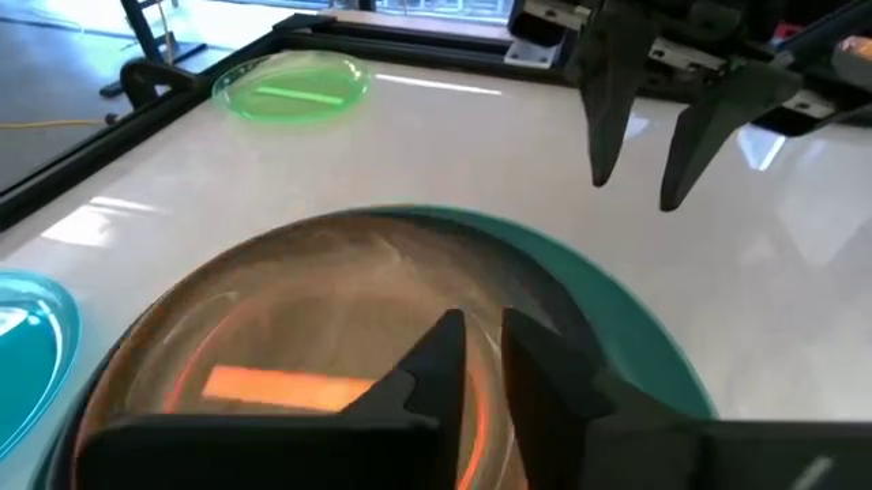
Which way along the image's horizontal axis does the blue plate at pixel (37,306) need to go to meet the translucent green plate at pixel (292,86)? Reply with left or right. Right
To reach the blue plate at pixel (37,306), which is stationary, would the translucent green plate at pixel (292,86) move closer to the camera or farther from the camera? Closer
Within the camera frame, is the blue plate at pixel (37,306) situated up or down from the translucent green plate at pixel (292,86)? Down
